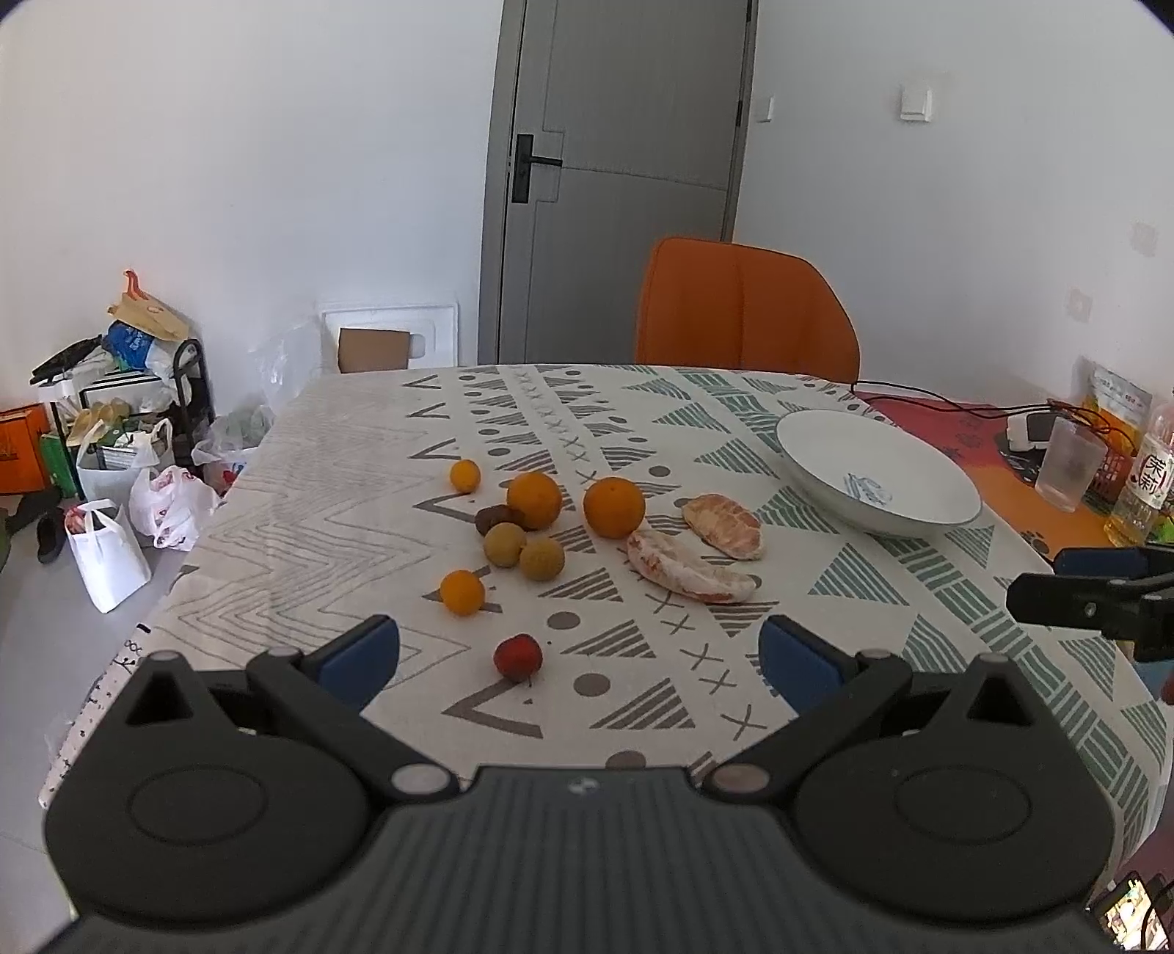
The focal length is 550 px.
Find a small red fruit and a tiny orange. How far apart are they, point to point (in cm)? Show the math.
Small red fruit: pixel (519, 654), depth ≈ 25.2 cm
Tiny orange: pixel (613, 501), depth ≈ 35.8 cm
Offset in the image plane ≈ 8.7 cm
Depth offset = 35.8 − 25.2 = 10.6 cm
Distance = √(offset in the image plane² + depth offset²) = √(8.7² + 10.6²) = 13.7 cm
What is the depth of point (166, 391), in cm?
136.5
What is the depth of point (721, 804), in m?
0.055
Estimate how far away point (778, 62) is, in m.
1.330
